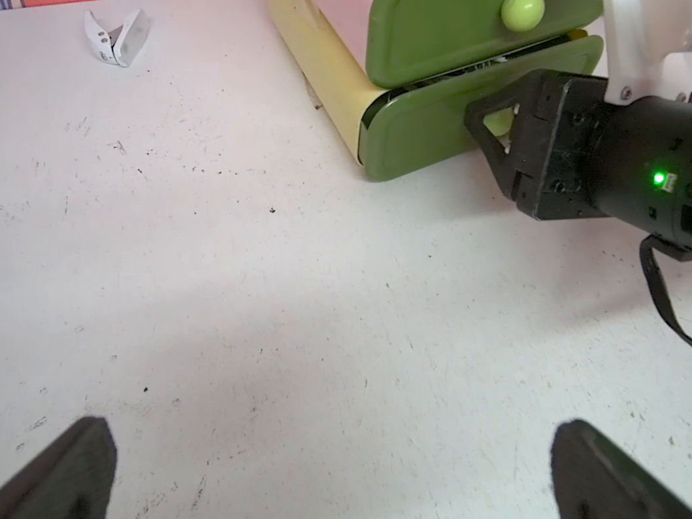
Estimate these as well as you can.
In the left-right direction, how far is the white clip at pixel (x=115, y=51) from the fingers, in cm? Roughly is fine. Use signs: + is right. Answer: -20
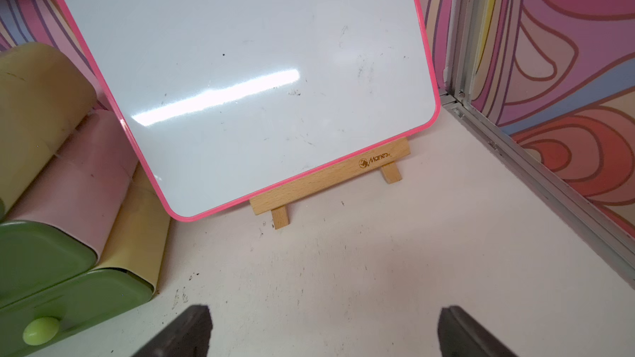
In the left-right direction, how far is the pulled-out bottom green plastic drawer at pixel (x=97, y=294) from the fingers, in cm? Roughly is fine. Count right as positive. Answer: -25
